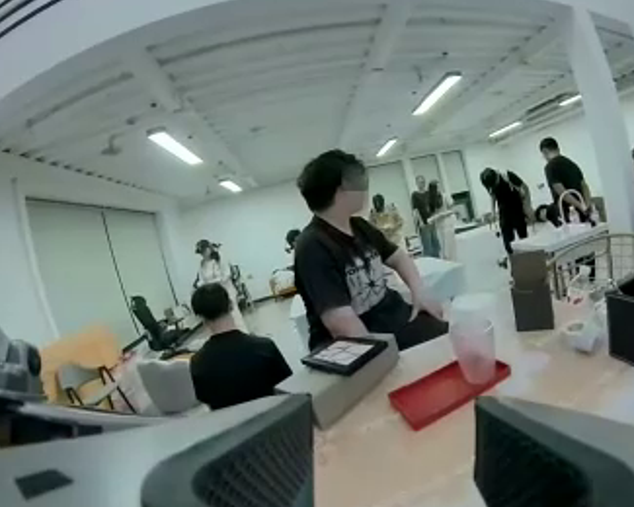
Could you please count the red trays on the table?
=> There is one red tray on the table.
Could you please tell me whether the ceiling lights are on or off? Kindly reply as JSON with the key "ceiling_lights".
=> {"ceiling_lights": "on"}
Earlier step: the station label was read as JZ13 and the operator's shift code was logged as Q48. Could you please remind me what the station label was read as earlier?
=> The station label was read as JZ13.
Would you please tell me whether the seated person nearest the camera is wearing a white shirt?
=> No, it is black.
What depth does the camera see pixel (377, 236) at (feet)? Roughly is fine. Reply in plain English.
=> Depth: 4ft.
